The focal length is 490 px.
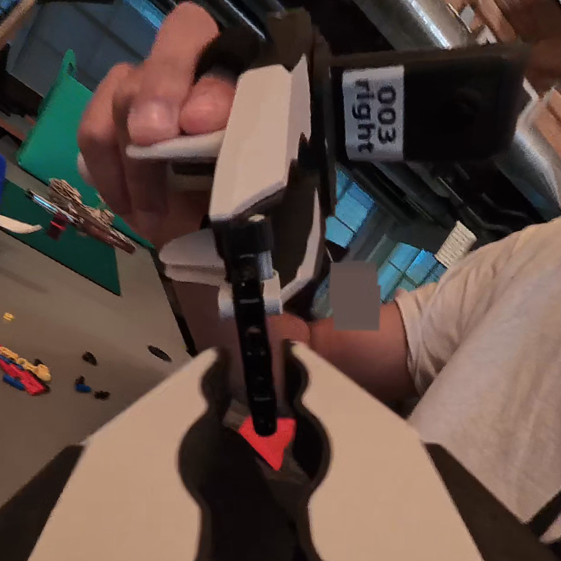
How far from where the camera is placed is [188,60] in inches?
7.43

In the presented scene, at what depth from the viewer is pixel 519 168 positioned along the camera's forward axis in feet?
14.949

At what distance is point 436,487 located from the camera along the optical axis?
3.15 inches

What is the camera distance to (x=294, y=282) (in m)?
0.163
